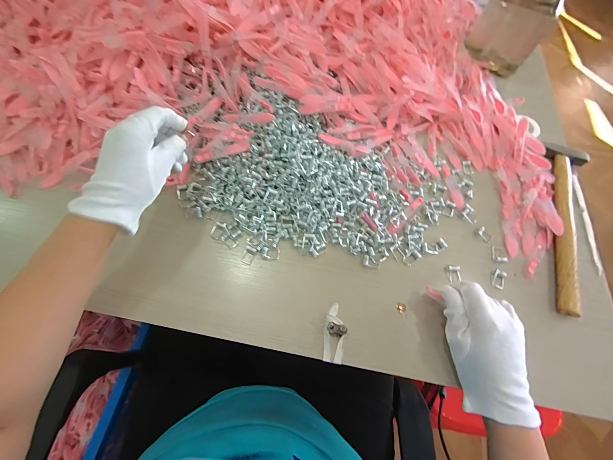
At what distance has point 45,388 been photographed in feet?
0.856

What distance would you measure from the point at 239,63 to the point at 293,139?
0.149m

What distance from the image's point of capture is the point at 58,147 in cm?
37.9

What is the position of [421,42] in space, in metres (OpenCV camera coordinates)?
(0.196, -0.320, 0.467)

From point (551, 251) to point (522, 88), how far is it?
0.338m

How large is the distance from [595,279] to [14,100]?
0.838m

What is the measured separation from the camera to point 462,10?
588 mm

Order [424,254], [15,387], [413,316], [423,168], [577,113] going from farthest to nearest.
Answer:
1. [577,113]
2. [423,168]
3. [424,254]
4. [413,316]
5. [15,387]

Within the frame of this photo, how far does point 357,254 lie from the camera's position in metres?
0.357

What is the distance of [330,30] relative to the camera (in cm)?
44.8

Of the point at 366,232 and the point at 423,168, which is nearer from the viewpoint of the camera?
the point at 366,232

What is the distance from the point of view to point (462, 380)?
283 millimetres

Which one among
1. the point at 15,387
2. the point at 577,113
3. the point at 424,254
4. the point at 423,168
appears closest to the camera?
the point at 15,387

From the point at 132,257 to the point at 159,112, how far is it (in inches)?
7.19

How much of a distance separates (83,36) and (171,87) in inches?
4.81

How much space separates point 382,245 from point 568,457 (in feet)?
4.086

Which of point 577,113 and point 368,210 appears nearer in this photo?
point 368,210

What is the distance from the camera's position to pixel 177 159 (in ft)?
1.054

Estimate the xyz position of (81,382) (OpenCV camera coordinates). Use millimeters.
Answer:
(-330, 223, 401)

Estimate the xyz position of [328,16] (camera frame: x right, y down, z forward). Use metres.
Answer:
(0.036, -0.349, 0.448)

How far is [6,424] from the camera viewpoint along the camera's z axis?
0.231 meters

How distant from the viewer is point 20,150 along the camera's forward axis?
386 mm
